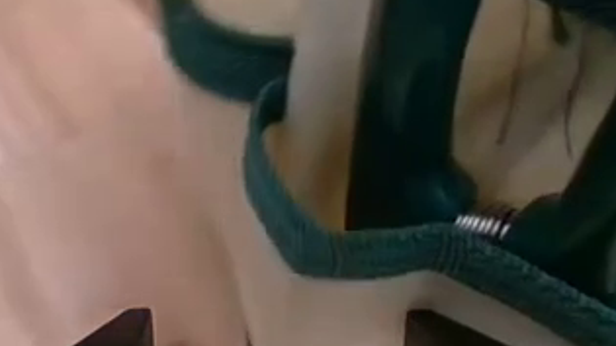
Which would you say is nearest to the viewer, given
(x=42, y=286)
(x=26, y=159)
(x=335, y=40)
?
(x=335, y=40)

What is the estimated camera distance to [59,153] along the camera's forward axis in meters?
0.222

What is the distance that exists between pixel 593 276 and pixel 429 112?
0.101 feet

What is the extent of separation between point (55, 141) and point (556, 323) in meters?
0.188

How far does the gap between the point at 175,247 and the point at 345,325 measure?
105 mm

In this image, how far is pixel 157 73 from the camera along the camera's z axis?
25.0 centimetres

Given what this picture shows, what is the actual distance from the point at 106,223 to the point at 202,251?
34mm

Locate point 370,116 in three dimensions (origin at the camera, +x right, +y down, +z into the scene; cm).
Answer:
(0.9, -0.8, 9.3)

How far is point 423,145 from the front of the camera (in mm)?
93

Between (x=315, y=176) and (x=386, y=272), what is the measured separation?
2.0 centimetres

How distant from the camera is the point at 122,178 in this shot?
218mm

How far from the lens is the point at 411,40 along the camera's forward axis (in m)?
0.085

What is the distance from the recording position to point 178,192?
216 mm

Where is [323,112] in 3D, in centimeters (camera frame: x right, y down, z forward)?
(0.2, -0.9, 10.1)

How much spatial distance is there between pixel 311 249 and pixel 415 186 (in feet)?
0.059

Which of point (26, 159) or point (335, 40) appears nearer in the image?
point (335, 40)

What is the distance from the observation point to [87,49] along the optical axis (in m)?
0.255

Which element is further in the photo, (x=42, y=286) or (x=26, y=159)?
(x=26, y=159)

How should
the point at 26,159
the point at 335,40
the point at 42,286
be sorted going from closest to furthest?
the point at 335,40, the point at 42,286, the point at 26,159

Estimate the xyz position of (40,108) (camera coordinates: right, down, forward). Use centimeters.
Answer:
(-10.3, -2.5, 23.4)

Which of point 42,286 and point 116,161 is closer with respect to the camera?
point 42,286

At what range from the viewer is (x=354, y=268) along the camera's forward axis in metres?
0.097

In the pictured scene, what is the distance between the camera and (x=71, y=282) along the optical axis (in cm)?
19.2
